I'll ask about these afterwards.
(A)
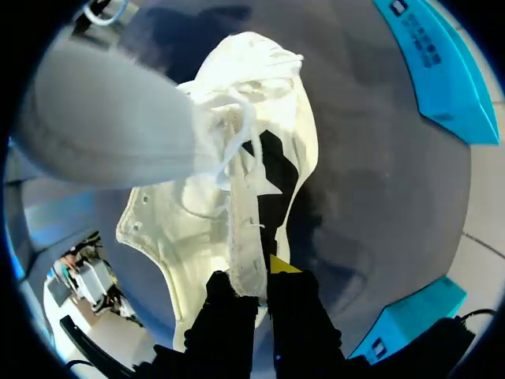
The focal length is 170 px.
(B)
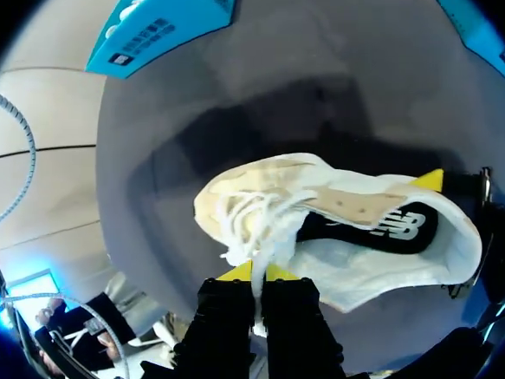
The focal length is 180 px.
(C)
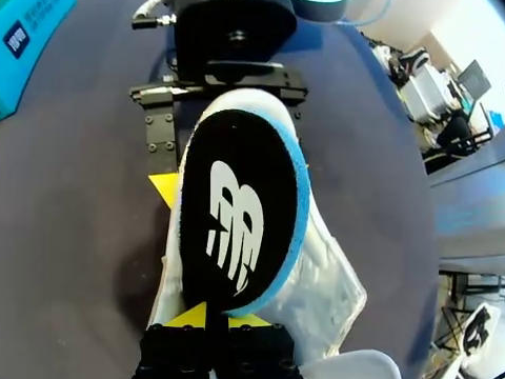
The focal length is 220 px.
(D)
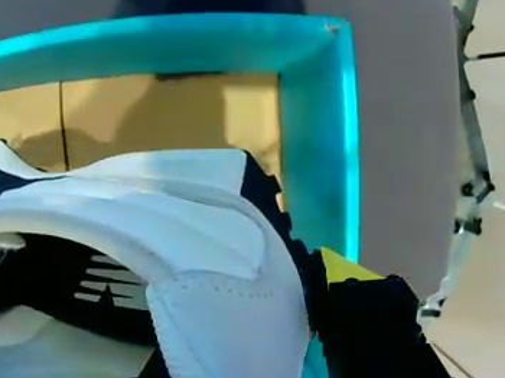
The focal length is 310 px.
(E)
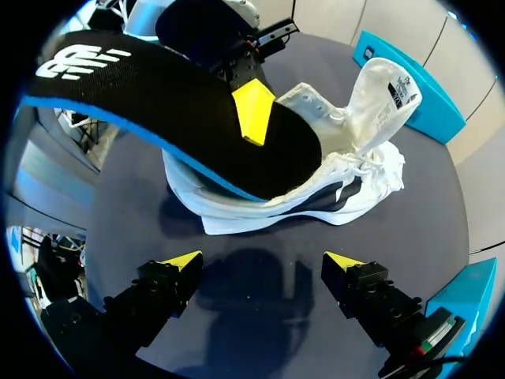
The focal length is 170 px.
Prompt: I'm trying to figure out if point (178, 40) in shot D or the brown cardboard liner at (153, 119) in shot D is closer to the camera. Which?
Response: point (178, 40) in shot D

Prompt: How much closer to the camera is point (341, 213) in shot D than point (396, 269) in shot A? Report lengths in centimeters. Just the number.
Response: 5.1

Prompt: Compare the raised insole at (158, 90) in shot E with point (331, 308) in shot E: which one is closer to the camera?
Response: raised insole at (158, 90) in shot E

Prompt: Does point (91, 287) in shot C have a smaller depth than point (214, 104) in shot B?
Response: Yes.

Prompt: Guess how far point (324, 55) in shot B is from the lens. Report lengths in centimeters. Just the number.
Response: 16.8

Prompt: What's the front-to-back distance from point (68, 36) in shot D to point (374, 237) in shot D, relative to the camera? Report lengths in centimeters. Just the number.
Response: 21.6

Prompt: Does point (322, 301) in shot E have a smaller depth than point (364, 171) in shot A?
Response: Yes.

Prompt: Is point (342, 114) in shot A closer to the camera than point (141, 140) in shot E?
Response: Yes.

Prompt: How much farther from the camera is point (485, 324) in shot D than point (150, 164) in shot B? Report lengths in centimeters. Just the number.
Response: 75.9

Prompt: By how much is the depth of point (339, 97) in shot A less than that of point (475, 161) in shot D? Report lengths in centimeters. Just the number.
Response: 105.3

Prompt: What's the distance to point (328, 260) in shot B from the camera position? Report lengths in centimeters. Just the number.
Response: 14.6

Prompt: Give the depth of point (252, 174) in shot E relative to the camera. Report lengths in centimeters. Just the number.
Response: 9.6

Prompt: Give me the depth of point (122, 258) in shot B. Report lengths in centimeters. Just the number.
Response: 47.4

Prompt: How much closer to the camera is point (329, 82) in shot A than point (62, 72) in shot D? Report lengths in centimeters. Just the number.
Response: 2.6

